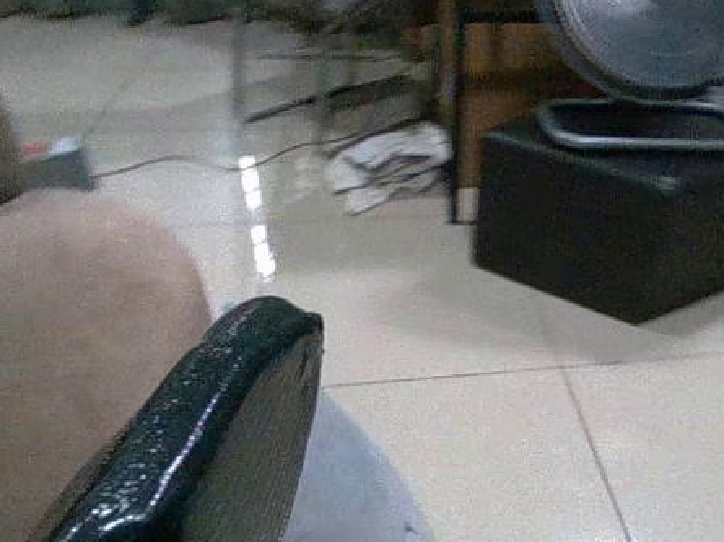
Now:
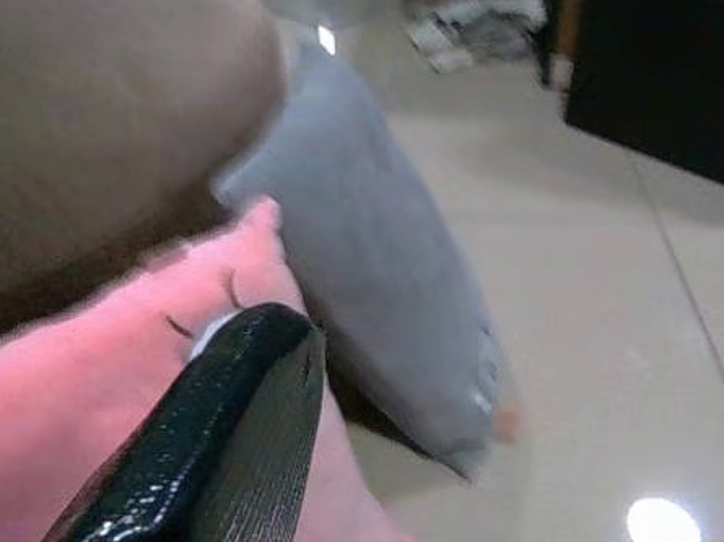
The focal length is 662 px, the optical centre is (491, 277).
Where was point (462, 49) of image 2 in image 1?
[373, 185]
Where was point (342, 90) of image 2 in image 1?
hidden
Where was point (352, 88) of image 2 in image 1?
hidden
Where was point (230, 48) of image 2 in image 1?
[160, 333]
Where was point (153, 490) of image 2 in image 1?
on the gripper
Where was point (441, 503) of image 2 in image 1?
out of view
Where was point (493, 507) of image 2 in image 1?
out of view
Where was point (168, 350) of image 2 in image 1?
out of view
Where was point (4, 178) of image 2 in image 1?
out of view
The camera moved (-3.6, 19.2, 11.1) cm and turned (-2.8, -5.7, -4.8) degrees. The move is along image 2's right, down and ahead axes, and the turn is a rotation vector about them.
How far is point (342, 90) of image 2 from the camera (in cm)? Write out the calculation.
Same point in image 1: hidden, so can't triangulate
Depth by eye ≈ 54.8 cm
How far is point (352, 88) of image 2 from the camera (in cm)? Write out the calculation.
Same point in image 1: hidden, so can't triangulate
Depth by eye ≈ 55.8 cm
